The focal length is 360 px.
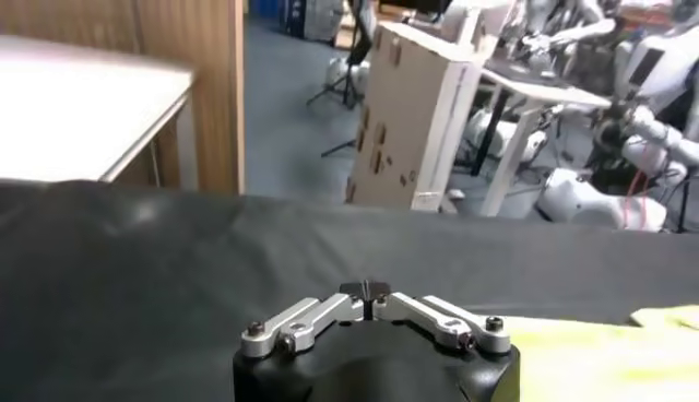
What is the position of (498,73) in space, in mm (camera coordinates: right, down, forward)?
(558, -479, 1336)

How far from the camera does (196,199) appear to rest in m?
0.395

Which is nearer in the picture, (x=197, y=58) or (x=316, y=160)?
(x=197, y=58)

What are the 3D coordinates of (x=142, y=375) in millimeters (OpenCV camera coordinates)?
(-135, 113, 233)

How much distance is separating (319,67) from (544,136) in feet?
8.835

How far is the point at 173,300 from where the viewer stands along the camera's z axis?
0.931 ft

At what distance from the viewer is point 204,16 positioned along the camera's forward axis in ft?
2.559

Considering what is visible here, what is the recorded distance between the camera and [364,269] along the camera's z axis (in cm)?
34.8

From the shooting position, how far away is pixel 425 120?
3.529 ft

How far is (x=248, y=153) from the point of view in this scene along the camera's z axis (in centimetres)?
222.6

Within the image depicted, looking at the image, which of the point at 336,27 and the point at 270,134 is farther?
the point at 336,27

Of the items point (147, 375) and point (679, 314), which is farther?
point (679, 314)

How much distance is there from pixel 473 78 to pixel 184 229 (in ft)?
2.934

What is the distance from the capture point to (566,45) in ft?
7.468

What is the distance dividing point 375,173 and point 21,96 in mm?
1147

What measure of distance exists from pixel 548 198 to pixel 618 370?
195.1 cm

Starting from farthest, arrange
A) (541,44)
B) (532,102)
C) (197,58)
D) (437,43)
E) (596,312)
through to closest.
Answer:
(541,44) → (532,102) → (437,43) → (197,58) → (596,312)

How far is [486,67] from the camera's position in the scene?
141.2cm

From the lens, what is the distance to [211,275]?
12.27 inches

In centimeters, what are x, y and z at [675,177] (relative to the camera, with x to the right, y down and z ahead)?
(161.6, -12.0, 176.1)

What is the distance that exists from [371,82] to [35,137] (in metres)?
1.255

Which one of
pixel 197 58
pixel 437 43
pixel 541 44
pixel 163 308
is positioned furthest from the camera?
pixel 541 44

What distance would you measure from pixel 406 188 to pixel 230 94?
648 millimetres
